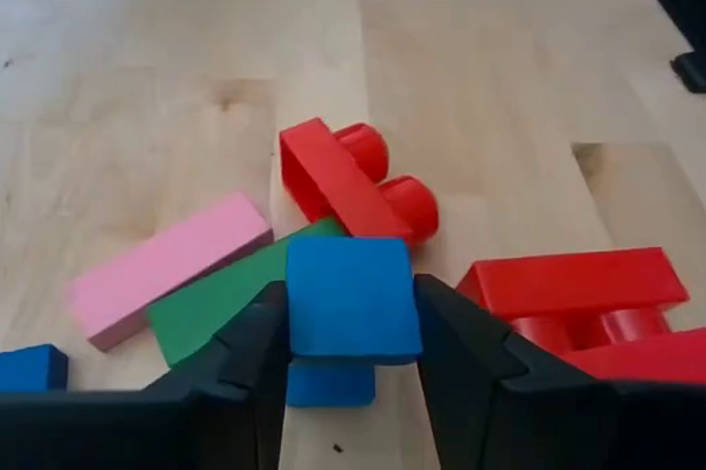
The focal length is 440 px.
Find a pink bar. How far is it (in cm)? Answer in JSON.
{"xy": [225, 230], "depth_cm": 16.6}
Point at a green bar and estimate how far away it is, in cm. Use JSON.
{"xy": [190, 314], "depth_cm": 14.7}
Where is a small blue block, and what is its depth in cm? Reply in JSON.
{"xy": [28, 369], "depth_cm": 13.9}
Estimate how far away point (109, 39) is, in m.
0.25
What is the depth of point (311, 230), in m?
0.15
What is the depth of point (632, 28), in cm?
25.5
